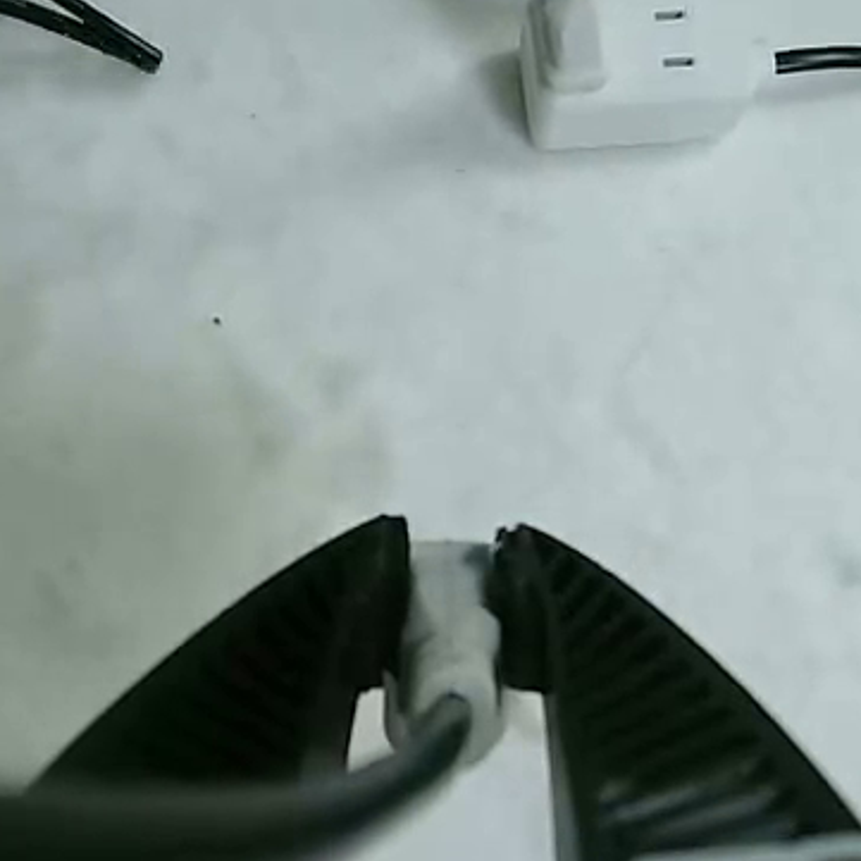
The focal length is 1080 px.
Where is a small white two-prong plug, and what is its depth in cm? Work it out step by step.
Location: (442, 645)
Opposite edges: (401, 655), (499, 655)
Size in the image = 499 − 401 = 98 px
Actual size ≈ 1.1 cm
Depth = focal length × actual size ÷ size in the image = 1080 × 1.1 ÷ 98 = 12.1 cm
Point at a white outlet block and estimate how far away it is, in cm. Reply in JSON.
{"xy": [652, 72], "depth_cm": 23.1}
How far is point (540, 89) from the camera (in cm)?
23.1
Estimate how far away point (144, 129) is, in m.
0.238
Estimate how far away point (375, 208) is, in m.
0.237
